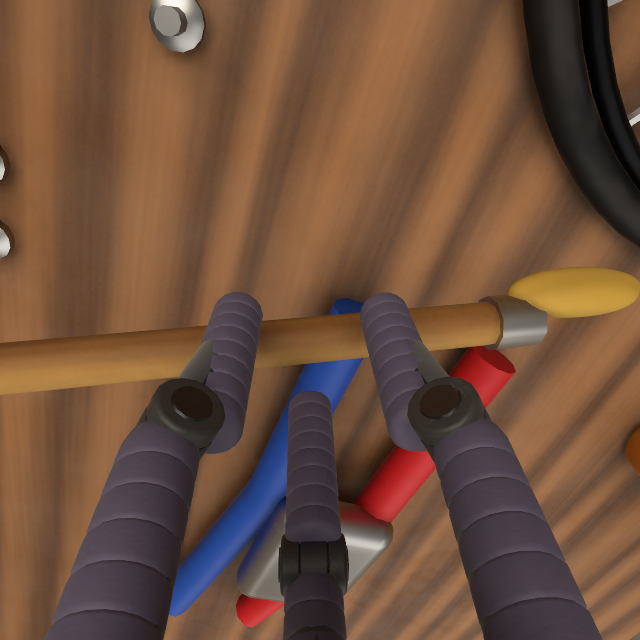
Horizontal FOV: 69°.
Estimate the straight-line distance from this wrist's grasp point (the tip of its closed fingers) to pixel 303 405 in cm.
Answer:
1.8

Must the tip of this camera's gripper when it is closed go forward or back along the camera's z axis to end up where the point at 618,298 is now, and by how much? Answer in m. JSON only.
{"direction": "forward", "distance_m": 0.033}

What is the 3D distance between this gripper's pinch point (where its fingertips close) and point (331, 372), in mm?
131

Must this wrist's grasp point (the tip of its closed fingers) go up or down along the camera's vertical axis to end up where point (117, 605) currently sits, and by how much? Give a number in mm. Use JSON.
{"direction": "down", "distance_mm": 20}

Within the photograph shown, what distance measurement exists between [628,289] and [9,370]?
0.667 feet

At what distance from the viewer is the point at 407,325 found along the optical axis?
4.57 inches

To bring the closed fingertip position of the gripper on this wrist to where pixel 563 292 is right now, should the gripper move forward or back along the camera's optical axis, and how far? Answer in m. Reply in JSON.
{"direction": "forward", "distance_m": 0.030}

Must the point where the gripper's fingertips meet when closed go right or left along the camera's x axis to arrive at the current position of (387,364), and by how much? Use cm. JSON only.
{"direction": "right", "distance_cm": 1.8}

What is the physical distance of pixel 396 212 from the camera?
9.46 inches

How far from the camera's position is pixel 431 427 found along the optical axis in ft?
0.272

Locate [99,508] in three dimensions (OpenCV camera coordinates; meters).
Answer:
(-0.032, 0.028, 0.068)

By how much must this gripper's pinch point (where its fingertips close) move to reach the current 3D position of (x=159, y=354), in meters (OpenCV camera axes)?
(-0.046, -0.004, 0.011)

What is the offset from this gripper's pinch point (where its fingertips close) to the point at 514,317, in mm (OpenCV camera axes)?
(70, -15, 30)

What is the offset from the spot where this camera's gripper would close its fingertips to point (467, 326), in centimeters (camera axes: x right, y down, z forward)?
(5.3, -1.2, 2.9)

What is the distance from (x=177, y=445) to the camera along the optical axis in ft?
0.254

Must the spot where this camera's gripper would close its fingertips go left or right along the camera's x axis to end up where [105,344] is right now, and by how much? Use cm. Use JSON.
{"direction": "left", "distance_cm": 6.2}

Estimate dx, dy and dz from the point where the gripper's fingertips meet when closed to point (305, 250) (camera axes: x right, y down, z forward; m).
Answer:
(-0.006, -0.052, 0.120)

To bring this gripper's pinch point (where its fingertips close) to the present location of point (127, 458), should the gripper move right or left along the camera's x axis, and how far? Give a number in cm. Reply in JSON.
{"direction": "left", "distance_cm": 2.8}
